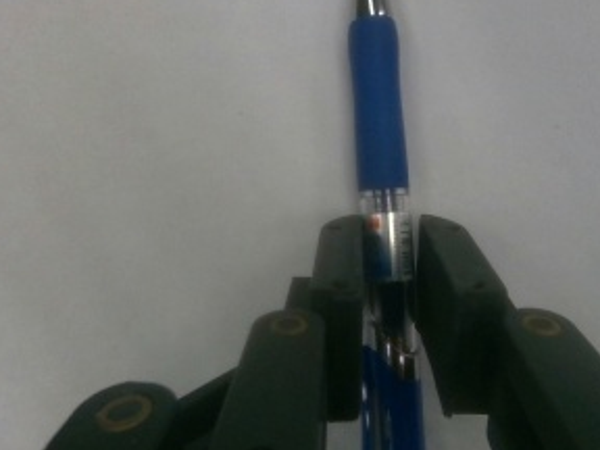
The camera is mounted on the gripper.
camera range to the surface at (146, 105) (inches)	4.6
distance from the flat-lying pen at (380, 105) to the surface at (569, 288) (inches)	2.7
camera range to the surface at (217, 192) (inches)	4.5
